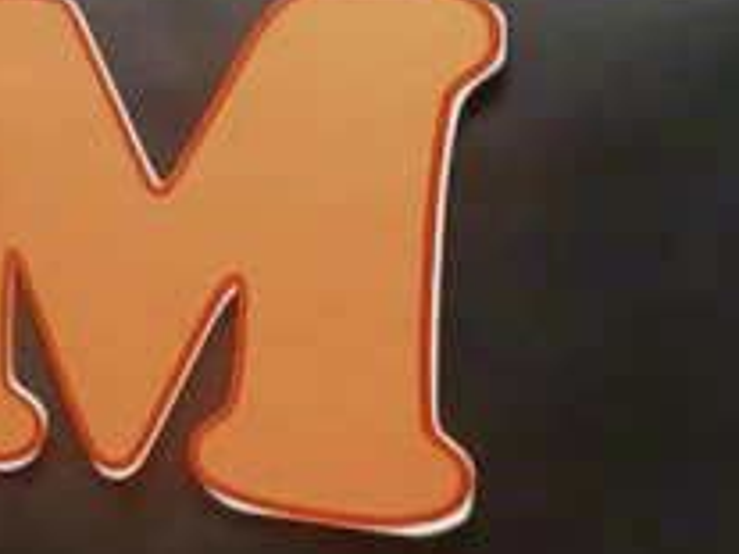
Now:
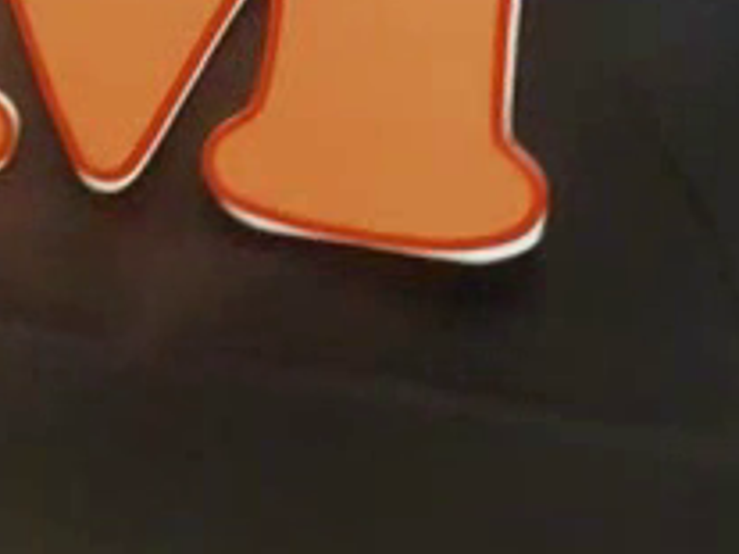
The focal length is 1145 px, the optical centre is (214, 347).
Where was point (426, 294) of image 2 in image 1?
out of view
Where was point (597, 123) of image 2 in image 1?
[519, 404]
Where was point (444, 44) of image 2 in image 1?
[381, 345]
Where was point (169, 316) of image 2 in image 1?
out of view
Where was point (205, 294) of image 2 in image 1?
out of view
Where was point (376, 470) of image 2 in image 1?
out of view
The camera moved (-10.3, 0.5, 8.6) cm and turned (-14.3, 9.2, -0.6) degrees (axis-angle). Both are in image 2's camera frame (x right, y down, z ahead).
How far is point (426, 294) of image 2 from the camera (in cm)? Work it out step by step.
Same point in image 1: out of view, so can't triangulate
Depth: about 50.2 cm
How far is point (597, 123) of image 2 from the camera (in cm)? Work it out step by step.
Same point in image 1: (519, 404)
Lens distortion: too large to triangulate
Depth: about 45.6 cm
